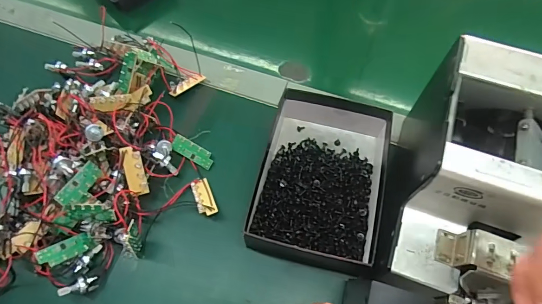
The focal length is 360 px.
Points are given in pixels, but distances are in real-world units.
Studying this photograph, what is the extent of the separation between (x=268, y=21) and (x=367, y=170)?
551 millimetres

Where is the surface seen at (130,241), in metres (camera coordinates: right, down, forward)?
(-0.123, 0.078, 0.315)

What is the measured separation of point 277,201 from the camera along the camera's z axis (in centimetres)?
35.6

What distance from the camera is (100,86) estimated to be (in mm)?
412

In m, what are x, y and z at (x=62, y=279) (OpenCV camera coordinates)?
(-0.192, 0.118, 0.332)

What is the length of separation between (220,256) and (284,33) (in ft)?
2.037

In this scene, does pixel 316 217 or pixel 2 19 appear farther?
pixel 2 19

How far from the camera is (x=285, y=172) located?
37.3 centimetres

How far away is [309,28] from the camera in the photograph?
803 millimetres

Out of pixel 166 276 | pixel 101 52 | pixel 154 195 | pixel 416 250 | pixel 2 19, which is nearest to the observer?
pixel 416 250

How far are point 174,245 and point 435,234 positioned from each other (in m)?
0.233

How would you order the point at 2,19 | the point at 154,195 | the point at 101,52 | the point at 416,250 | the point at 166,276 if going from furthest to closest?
the point at 2,19 > the point at 101,52 > the point at 154,195 > the point at 166,276 > the point at 416,250

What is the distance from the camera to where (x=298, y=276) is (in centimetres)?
34.1

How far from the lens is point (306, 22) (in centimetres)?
79.6

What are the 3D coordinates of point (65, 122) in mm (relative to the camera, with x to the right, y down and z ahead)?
(-217, -32, 381)

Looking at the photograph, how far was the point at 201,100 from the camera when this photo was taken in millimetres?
429

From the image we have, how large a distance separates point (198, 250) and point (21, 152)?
8.15 inches

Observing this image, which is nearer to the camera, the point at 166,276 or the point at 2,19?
the point at 166,276

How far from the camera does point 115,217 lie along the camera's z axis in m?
0.324

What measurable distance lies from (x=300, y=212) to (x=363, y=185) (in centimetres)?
7.3

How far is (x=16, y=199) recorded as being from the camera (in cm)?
34.5

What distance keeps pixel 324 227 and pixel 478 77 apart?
0.179 meters
